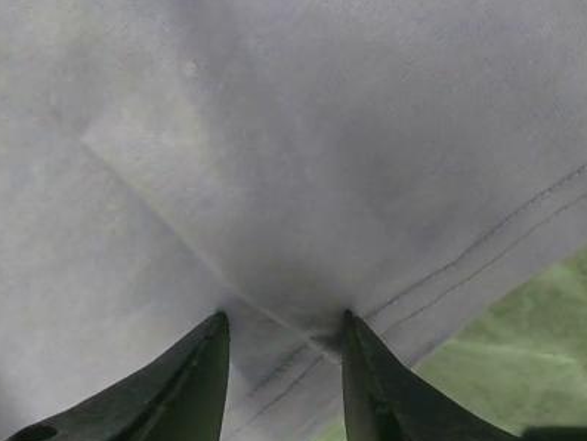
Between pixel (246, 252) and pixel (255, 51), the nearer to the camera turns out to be pixel (255, 51).
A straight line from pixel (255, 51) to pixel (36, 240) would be 7 cm long.
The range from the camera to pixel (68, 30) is 11 cm.
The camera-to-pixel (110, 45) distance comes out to 11 cm.
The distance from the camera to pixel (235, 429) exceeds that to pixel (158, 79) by 5 cm.
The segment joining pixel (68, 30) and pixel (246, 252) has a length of 6 cm.
